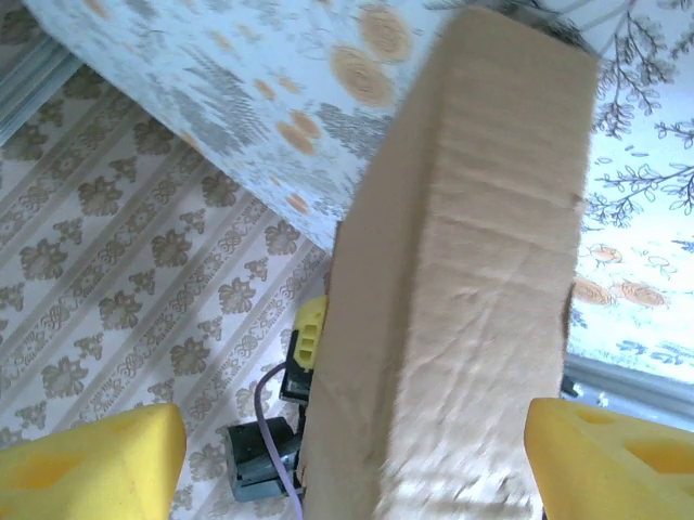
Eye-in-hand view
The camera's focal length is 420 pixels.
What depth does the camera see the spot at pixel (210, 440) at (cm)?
76.1 centimeters
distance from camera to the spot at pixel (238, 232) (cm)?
77.4 centimeters
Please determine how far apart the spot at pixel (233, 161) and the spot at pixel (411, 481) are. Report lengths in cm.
54.4 centimeters
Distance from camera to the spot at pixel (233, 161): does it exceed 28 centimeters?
yes
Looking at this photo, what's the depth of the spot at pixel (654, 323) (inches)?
10.1 inches
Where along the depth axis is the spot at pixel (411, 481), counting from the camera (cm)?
10.7 centimeters
